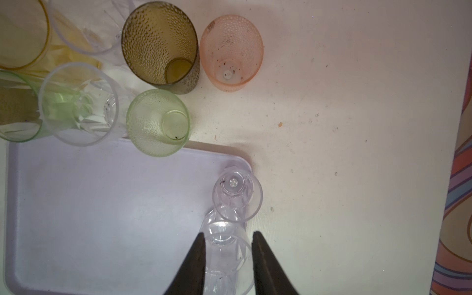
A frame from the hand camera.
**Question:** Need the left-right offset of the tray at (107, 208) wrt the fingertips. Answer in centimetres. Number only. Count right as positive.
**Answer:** -20.7

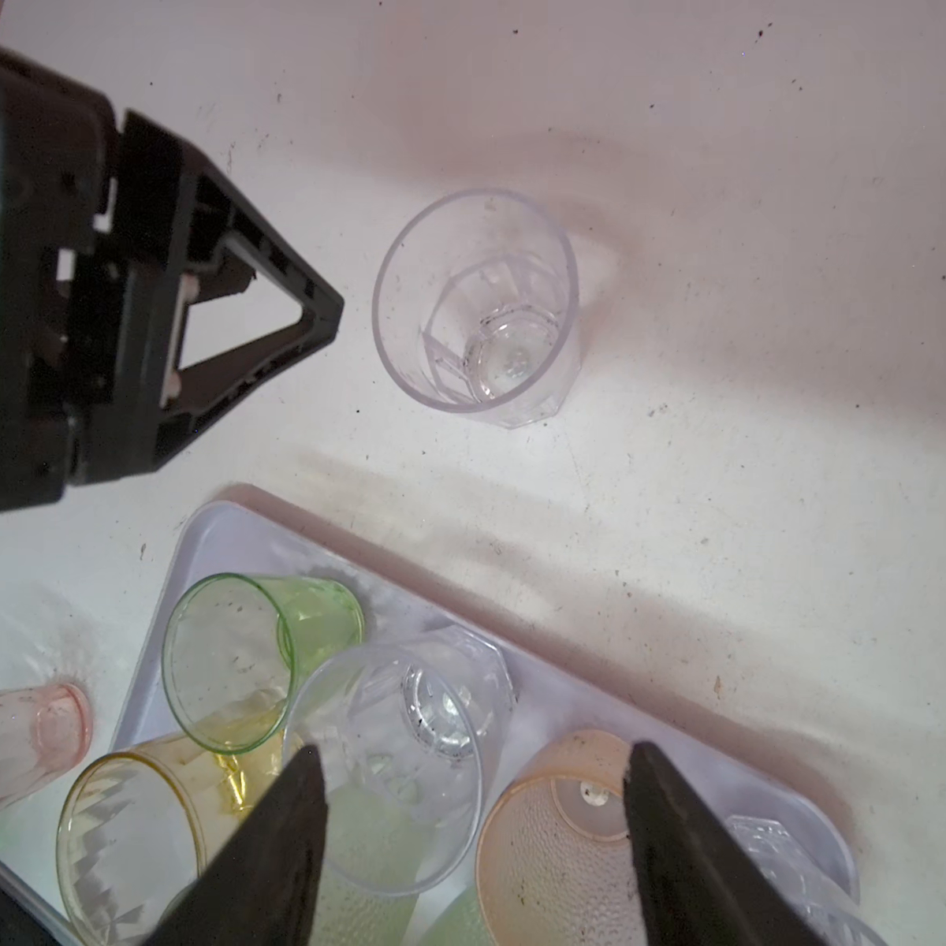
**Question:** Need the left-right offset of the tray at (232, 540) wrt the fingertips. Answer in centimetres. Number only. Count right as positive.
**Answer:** -15.7

